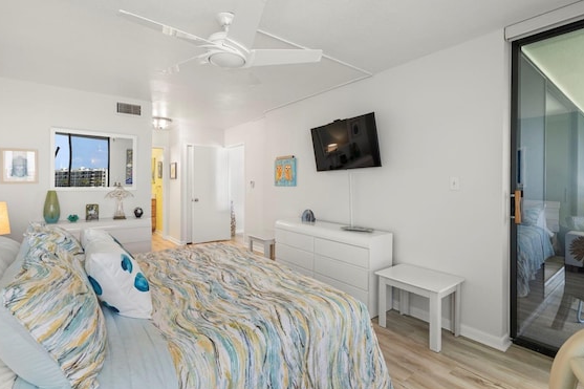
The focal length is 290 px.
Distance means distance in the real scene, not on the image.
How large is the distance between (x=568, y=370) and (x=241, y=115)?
196 inches

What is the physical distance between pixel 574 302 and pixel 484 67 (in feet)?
6.38

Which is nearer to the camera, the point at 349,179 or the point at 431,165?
the point at 431,165

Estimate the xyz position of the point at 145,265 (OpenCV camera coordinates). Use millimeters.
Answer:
(-1215, 588, 2420)

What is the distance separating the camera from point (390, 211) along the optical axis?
321cm

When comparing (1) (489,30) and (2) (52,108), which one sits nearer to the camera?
(1) (489,30)

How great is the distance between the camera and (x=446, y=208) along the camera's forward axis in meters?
2.75

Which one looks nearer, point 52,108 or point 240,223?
point 52,108

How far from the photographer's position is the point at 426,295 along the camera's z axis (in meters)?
2.44

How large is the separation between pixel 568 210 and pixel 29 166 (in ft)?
17.6

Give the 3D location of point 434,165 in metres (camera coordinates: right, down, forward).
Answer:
(1.36, -0.28, 2.82)

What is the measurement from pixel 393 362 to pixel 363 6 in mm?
2597

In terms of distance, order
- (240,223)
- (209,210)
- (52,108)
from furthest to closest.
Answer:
(240,223) > (209,210) > (52,108)

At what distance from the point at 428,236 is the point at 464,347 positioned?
3.15 ft

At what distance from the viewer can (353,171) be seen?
3.59 meters

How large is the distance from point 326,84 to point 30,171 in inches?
145

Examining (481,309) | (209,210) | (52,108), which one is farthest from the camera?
(209,210)

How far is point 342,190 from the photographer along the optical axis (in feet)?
12.3

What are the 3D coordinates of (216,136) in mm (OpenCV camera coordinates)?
(-1652, -1263, 6365)

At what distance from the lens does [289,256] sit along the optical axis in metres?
3.78

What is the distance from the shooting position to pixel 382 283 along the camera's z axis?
2768 mm

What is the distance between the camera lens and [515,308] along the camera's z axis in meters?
2.49

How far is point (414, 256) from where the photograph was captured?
118 inches
